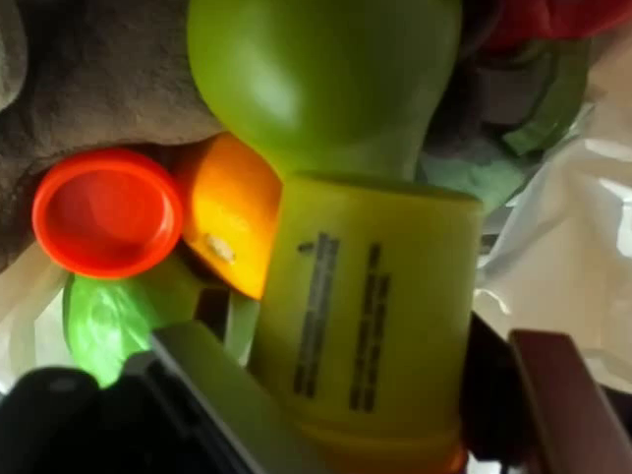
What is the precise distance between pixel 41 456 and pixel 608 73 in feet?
0.69

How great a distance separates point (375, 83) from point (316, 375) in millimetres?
62

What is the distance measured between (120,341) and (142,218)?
0.05 metres

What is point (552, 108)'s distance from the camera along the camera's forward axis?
0.23 metres

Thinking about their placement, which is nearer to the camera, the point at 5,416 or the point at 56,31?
the point at 5,416

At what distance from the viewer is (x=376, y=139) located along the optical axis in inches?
6.26

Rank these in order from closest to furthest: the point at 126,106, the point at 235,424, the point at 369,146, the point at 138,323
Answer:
the point at 235,424, the point at 369,146, the point at 126,106, the point at 138,323

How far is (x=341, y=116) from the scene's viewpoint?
6.05 inches

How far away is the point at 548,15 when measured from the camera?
0.668ft

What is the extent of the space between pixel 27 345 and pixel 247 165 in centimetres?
12.3

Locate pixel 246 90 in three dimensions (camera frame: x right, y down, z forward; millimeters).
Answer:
(-15, -32, 155)

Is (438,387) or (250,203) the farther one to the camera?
(250,203)

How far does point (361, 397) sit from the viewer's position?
13.0 cm

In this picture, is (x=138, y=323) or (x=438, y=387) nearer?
(x=438, y=387)

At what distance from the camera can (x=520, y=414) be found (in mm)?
128

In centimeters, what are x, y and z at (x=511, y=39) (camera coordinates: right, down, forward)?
(5.2, -5.4, 20.7)

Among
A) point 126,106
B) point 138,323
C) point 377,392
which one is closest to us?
point 377,392

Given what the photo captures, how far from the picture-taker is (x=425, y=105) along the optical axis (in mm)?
165

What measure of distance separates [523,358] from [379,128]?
5.5 cm

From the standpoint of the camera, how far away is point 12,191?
0.21 metres

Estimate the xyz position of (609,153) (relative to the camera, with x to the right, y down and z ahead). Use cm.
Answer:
(8.7, -2.5, 23.6)

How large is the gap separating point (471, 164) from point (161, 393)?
139mm

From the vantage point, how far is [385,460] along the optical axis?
0.13 m
